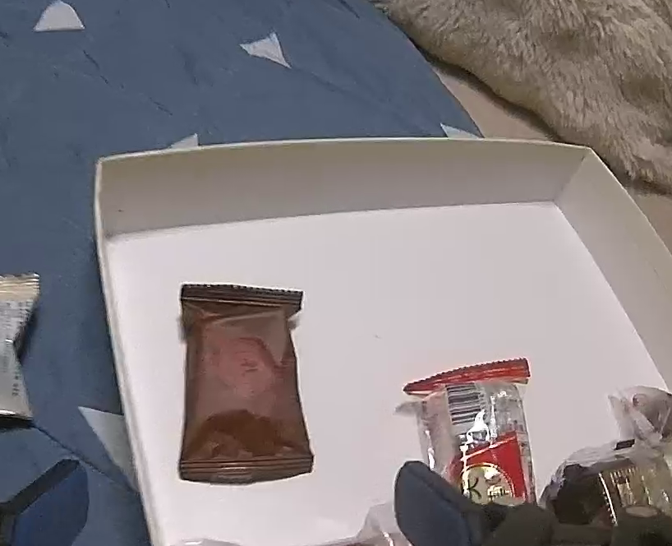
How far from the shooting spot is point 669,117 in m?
0.482

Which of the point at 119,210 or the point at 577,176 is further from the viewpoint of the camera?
the point at 577,176

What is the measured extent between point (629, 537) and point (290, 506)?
0.173m

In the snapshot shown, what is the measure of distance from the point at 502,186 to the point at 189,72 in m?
0.218

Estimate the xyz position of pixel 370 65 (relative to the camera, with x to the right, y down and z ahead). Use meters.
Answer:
(0.030, -0.158, 0.450)

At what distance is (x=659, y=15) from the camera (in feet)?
1.395

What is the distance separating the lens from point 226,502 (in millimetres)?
230

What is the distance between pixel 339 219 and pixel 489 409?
0.145 m

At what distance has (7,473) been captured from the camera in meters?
0.211

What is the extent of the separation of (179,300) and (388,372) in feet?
0.341

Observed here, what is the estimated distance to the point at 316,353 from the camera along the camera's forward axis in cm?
28.7

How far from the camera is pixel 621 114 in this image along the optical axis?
1.552ft

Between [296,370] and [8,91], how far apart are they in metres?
0.252

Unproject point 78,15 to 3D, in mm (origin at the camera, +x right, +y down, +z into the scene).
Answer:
(-183, -197, 399)

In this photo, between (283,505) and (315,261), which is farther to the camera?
(315,261)

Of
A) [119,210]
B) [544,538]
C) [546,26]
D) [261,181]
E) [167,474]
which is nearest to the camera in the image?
[544,538]

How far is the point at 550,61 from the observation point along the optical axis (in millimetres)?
468

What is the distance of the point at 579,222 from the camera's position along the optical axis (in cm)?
40.7

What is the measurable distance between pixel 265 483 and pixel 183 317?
8.2 centimetres

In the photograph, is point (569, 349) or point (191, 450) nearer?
point (191, 450)

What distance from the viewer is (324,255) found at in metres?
0.328

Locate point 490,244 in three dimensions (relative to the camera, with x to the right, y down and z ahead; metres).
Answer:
(0.096, -0.018, 0.373)

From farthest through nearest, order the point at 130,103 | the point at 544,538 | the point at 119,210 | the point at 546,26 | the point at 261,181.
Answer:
the point at 546,26 → the point at 130,103 → the point at 261,181 → the point at 119,210 → the point at 544,538
